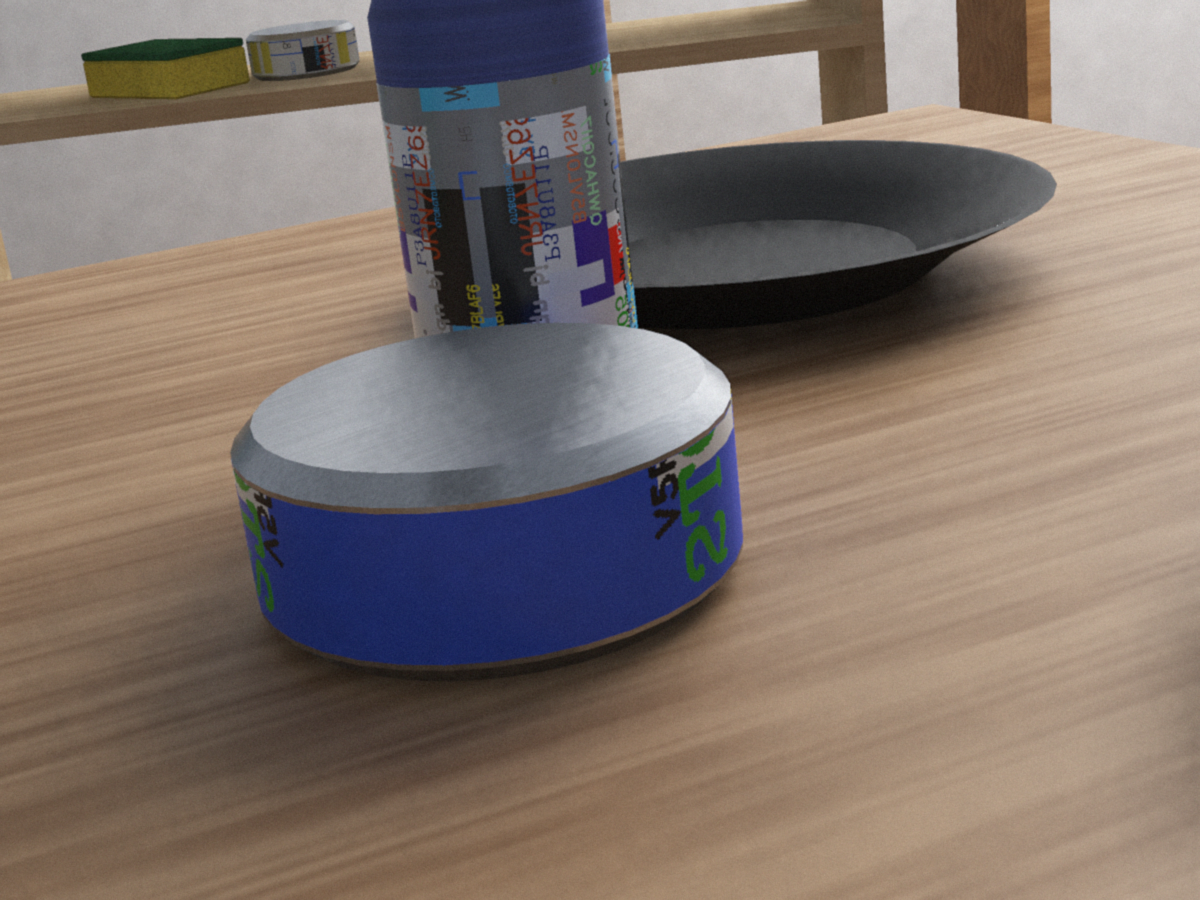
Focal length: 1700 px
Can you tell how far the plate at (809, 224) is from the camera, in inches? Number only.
20.0

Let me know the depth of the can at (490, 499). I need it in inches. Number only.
9.8

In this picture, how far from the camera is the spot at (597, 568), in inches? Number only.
10.1

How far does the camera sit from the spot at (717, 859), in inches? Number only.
8.3

